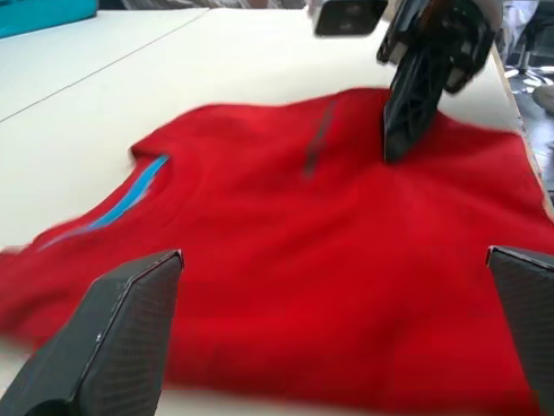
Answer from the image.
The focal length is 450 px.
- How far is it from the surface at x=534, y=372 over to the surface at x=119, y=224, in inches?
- 7.0 in
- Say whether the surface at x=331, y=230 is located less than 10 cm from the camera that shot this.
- No
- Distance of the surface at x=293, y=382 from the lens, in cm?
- 14.0 cm
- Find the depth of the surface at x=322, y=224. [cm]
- 20.1 cm
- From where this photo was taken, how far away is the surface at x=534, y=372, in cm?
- 8.2 cm
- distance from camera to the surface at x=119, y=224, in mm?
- 208 mm
